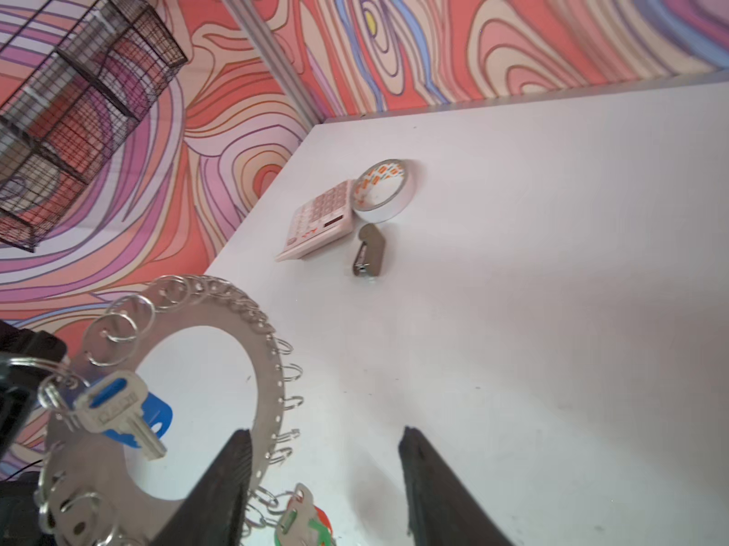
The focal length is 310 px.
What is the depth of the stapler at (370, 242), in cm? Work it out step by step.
Real size ≈ 6.2 cm
Edge pixels: (365, 276), (374, 224)
Size in pixels = √((374 - 365)² + (276 - 224)²) = 53 px
Depth = focal length × real size / size in pixels = 310 × 6.2 / 53 = 36.3 cm
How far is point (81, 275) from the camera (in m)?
0.59
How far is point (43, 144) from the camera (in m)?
0.48
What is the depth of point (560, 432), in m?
0.21
